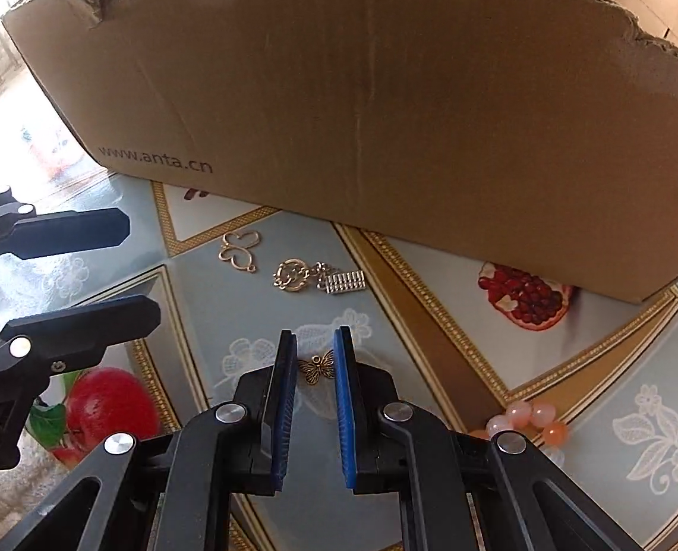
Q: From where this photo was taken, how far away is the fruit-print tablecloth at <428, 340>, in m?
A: 0.138 metres.
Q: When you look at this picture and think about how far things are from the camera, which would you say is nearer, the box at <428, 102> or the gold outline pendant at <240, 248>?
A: The box.
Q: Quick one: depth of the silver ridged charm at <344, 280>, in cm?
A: 15.0 centimetres.
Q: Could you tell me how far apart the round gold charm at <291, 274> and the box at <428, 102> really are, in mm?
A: 90 millimetres.
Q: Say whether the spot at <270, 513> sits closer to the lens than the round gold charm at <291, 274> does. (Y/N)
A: Y.
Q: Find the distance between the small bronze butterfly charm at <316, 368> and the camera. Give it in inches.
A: 5.2 inches.
